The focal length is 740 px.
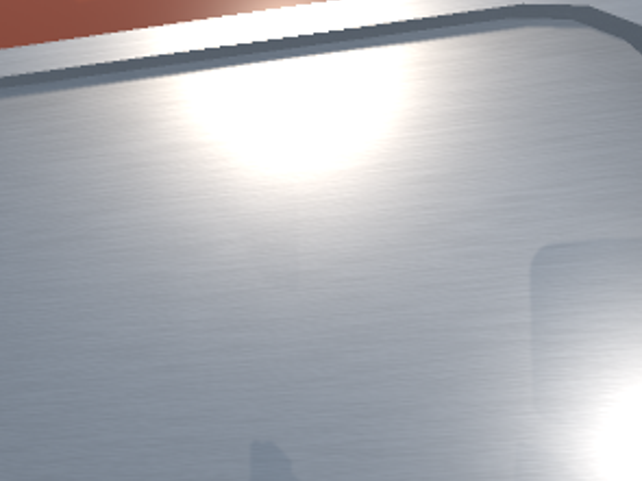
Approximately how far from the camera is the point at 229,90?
0.203m

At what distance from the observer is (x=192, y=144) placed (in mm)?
206

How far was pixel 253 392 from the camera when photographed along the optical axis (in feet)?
0.694

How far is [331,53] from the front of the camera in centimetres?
19.9

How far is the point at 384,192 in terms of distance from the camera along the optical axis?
0.660 ft

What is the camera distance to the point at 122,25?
0.682ft

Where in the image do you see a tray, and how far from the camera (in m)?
(279, 353), 0.209 m
